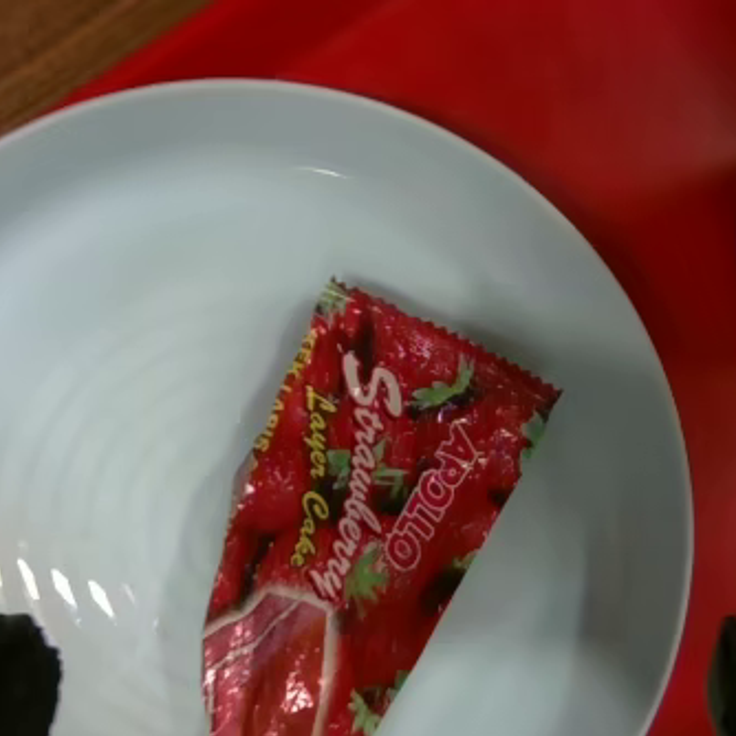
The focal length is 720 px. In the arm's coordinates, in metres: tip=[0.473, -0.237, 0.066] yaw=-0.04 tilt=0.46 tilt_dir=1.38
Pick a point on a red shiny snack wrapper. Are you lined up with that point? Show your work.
Red shiny snack wrapper: pixel (393, 448)
Where the gripper would land: (360, 558)
Gap right in the image: about 0.007 m
Gap up in the image: about 0.022 m
Image right, in the arm's axes = (cos(yaw), sin(yaw)) = (cos(-0.04), sin(-0.04)) = (0.999, -0.040)
Image up, in the arm's axes = (-sin(yaw), cos(yaw)) = (0.040, 0.999)
Move = gap right * image right + gap up * image up = 0.007 * (0.999, -0.040) + 0.022 * (0.040, 0.999) = (0.008, 0.022) m
Goal = tip + move = (0.473, -0.237) + (0.008, 0.022) = (0.481, -0.215) m
Distance to move = sqrt(0.008^2 + 0.022^2) = 0.023 m
Lined up (within 0.02 m)? 0.023 >= 0.02, so no
